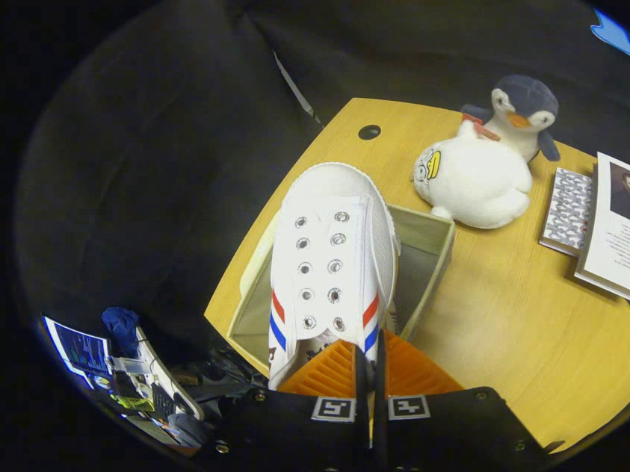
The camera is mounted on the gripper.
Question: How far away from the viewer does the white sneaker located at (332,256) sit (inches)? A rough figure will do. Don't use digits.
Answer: five inches

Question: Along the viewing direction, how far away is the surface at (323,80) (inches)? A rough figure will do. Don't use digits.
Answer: twenty-six inches

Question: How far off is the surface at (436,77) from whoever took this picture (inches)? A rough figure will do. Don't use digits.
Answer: sixteen inches

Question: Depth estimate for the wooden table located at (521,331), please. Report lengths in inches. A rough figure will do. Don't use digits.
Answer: nine inches

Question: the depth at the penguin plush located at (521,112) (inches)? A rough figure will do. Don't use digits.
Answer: eight inches

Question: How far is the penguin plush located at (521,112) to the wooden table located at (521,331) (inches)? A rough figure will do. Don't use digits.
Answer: fourteen inches

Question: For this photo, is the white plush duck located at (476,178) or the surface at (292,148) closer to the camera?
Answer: the white plush duck located at (476,178)

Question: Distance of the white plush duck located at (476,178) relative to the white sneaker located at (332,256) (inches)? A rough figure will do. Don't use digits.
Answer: ten inches

